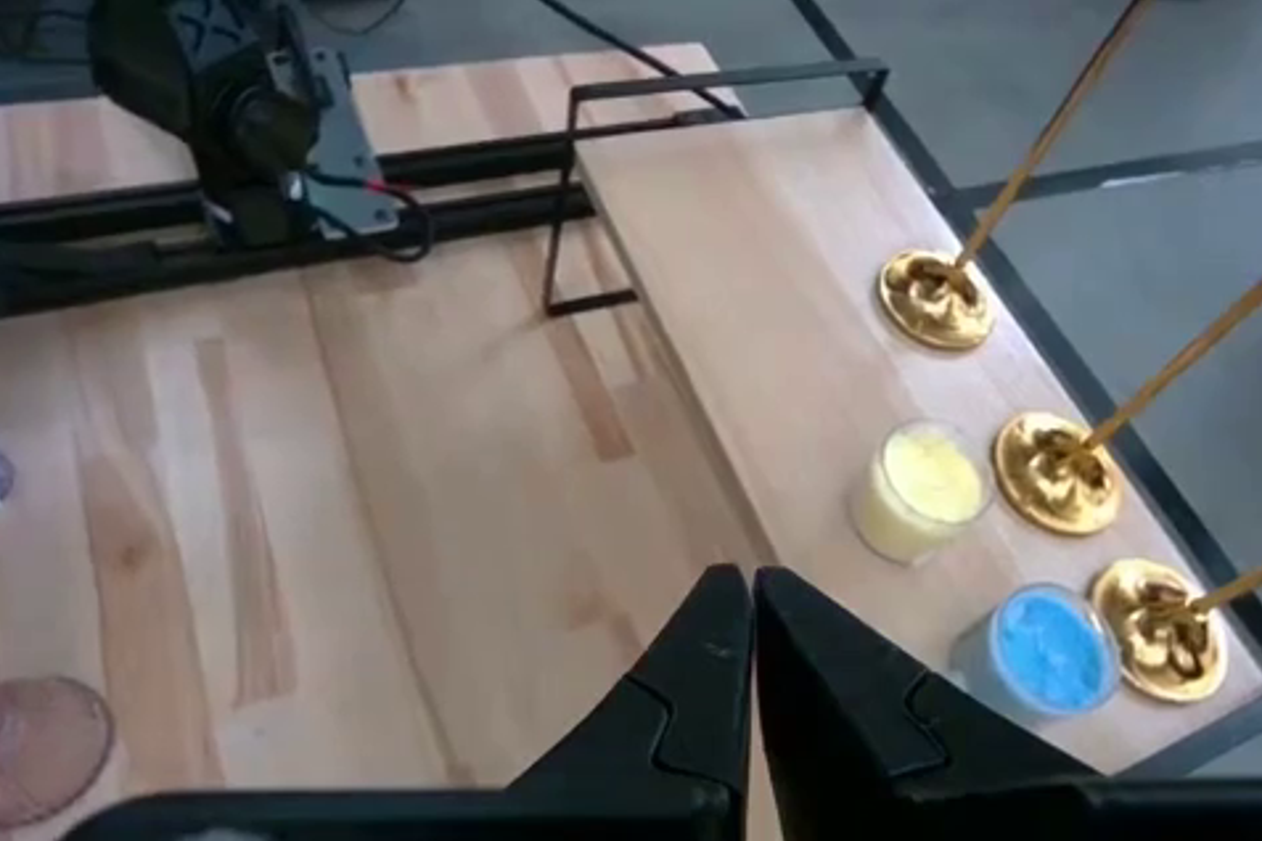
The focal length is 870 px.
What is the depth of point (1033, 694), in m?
0.326
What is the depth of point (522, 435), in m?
0.546
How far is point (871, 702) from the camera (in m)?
0.070
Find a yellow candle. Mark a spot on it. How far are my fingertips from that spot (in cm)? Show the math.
Where the fingertips would meet: pixel (769, 613), depth ≈ 10.9 cm
Yellow candle: pixel (916, 501), depth ≈ 35.6 cm
Ahead = object depth - fingertip depth = 35.6 - 10.9 = 24.7 cm
Right of the fingertips ≈ 8.5 cm
Down from the fingertips ≈ -0.4 cm
Total distance = √(ahead² + right² + down²) = √(24.7² + 8.5² + (-0.4)²) = 26.1 cm
